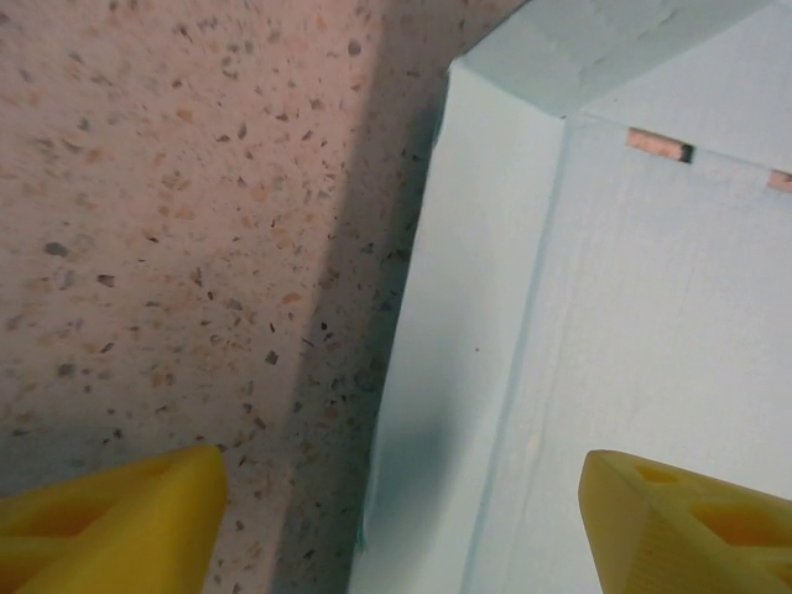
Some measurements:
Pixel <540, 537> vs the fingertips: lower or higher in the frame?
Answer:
lower
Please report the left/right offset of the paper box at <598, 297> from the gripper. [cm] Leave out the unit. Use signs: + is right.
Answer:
5.1
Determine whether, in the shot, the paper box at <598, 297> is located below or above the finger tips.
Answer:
above
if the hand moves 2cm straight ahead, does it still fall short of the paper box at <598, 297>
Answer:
yes
